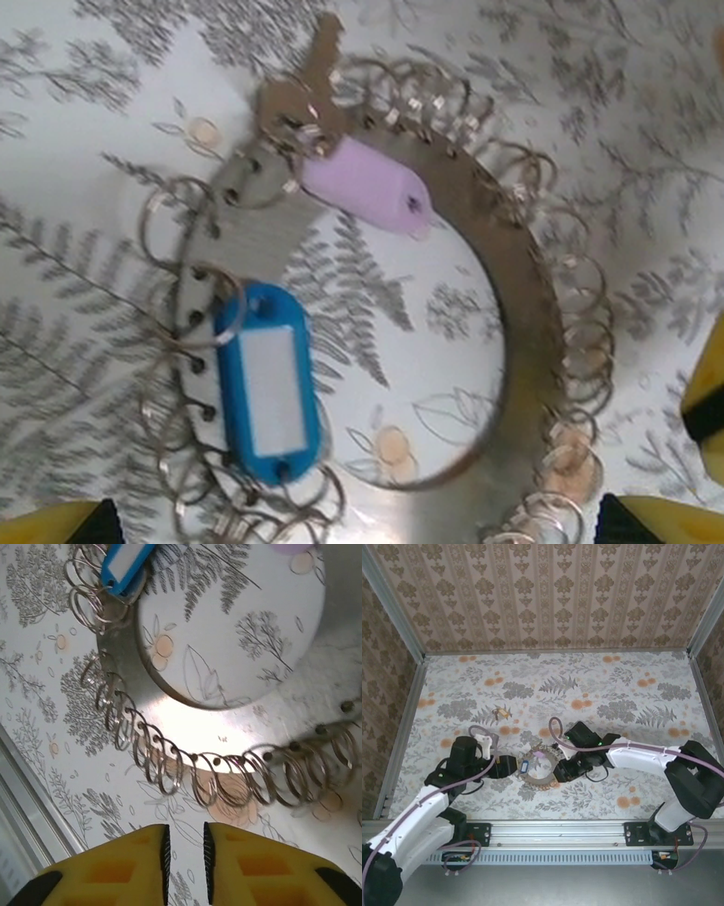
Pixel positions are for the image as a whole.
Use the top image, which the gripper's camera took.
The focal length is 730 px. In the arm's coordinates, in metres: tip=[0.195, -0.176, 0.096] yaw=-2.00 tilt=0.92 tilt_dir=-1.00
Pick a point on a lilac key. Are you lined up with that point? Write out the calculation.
Lilac key: pixel (370, 187)
Where the gripper would land, going straight down: (138, 511)
Error right in the picture ≈ 0.062 m
Error up in the picture ≈ 0.090 m
Picture right, in the arm's axes = (cos(yaw), sin(yaw)) = (cos(-2.00), sin(-2.00)) = (-0.416, -0.909)
Picture up, in the arm's axes = (-sin(yaw), cos(yaw)) = (0.909, -0.416)
Move = error right * picture right + error up * picture up = 0.062 * (-0.416, -0.909) + 0.090 * (0.909, -0.416) = (0.056, -0.094) m
New position = tip + move = (0.195, -0.176) + (0.056, -0.094) = (0.251, -0.270) m
Distance to move = sqrt(0.056^2 + (-0.094)^2) = 0.109 m
Lined up (within 0.02 m)? 0.109 >= 0.02, so no
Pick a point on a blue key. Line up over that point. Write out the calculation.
Blue key: pixel (262, 404)
Where the gripper would land, going straight down: (138, 511)
Error right in the picture ≈ 0.026 m
Error up in the picture ≈ 0.025 m
Picture right, in the arm's axes = (cos(yaw), sin(yaw)) = (cos(-2.00), sin(-2.00)) = (-0.416, -0.909)
Picture up, in the arm's axes = (-sin(yaw), cos(yaw)) = (0.909, -0.416)
Move = error right * picture right + error up * picture up = 0.026 * (-0.416, -0.909) + 0.025 * (0.909, -0.416) = (0.012, -0.034) m
New position = tip + move = (0.195, -0.176) + (0.012, -0.034) = (0.207, -0.210) m
Distance to move = sqrt(0.012^2 + (-0.034)^2) = 0.036 m
Lined up already (within 0.02 m)? 0.036 >= 0.02, so no
